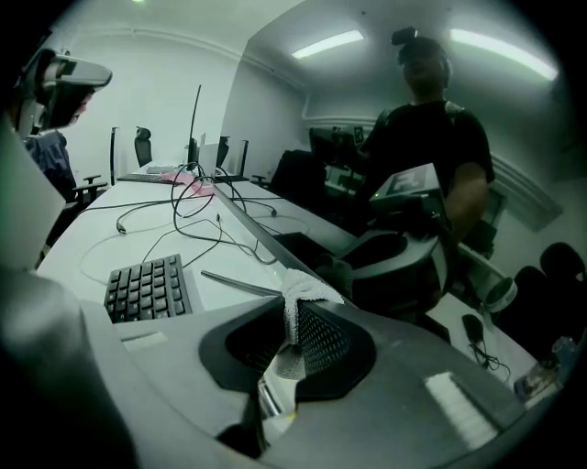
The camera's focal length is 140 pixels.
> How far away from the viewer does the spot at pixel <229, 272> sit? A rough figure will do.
about 24 cm
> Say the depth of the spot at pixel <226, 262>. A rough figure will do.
about 26 cm
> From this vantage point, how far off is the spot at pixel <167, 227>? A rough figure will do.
about 30 cm
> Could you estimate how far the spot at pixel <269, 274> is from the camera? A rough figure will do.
about 25 cm
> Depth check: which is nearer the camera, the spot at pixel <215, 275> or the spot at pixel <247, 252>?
the spot at pixel <215, 275>
